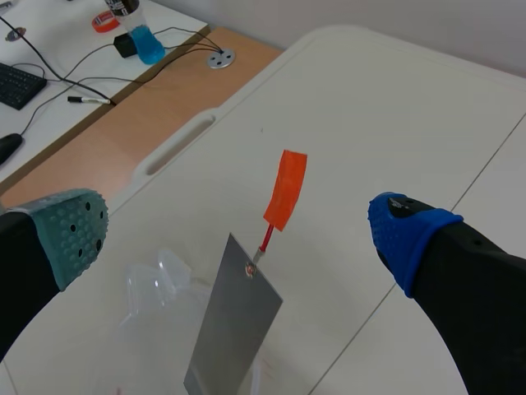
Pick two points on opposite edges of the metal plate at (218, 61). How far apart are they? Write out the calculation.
True size ≈ 7.2 cm
Edge pixels: (208, 63), (234, 54)
Size in pixels = √((234 - 208)² + (63 - 54)²) = 28 px
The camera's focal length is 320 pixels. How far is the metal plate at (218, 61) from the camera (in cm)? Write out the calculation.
Distance from the camera = focal length · true size / size in pixels = 320 · 7.2 / 28 = 82.3 cm
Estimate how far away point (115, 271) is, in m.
0.309
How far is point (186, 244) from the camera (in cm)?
31.1
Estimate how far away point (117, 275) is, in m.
0.307
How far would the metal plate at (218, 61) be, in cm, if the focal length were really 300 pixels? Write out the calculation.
Distance from the camera = focal length · true size / size in pixels = 300 · 7.2 / 28 = 77.1 cm
